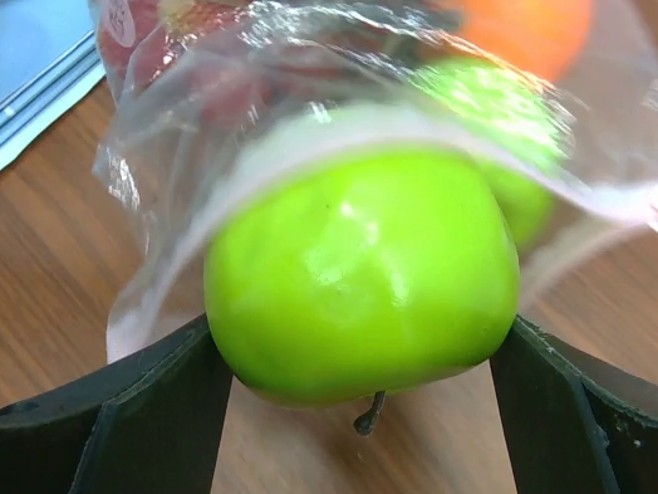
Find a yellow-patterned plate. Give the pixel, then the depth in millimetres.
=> Yellow-patterned plate not visible
